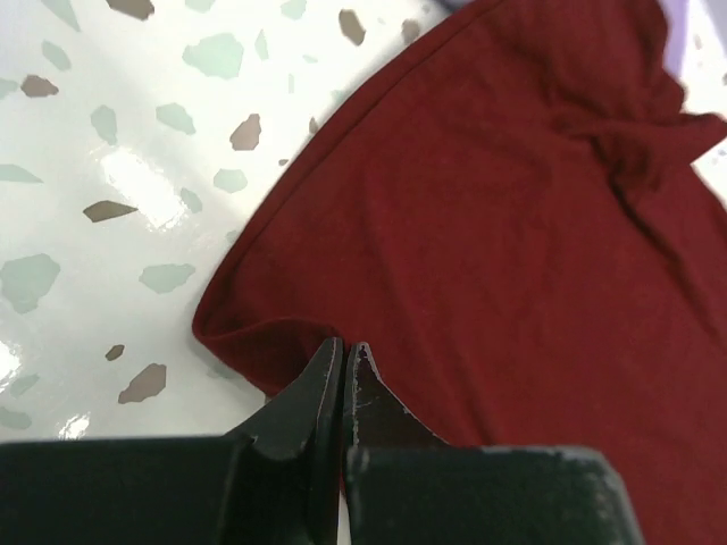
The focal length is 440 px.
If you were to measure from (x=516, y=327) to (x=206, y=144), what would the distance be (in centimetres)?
20.7

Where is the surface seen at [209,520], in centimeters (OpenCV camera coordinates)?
(-1.1, 1.7, 3.1)

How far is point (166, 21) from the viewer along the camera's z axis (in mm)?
189

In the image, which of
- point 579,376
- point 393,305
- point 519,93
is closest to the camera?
point 393,305

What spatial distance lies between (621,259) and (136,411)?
33.9 centimetres

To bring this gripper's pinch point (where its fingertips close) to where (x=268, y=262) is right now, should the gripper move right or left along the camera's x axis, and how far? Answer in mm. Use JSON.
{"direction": "left", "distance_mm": 39}

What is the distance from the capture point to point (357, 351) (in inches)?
4.93

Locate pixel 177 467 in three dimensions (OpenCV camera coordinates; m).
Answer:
(-0.014, 0.014, 0.032)

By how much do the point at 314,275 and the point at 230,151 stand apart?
0.226 ft

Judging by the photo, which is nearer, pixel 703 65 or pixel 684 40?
pixel 684 40

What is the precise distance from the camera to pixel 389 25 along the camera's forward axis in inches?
9.65

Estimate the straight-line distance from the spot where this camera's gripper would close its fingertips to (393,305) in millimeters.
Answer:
90

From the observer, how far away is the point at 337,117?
0.730ft

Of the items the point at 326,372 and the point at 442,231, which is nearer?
the point at 326,372

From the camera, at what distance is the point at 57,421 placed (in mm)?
165

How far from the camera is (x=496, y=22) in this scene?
0.257 m

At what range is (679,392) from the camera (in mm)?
375

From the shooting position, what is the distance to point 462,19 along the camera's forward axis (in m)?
0.250

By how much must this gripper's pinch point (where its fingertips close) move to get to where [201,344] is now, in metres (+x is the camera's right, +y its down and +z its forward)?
(-0.065, 0.005, 0.043)

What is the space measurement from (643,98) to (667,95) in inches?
0.94

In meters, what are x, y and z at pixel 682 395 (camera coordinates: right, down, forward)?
(0.268, 0.103, 0.377)

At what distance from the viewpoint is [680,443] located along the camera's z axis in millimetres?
373

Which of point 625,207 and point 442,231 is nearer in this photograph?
point 442,231

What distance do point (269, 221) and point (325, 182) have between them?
0.035 m

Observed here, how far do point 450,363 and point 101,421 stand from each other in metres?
0.171

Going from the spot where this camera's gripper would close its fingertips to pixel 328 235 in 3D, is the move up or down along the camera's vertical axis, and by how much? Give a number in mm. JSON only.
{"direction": "up", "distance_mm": 45}

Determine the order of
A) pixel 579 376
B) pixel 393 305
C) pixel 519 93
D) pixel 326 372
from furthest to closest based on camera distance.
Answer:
1. pixel 579 376
2. pixel 519 93
3. pixel 393 305
4. pixel 326 372
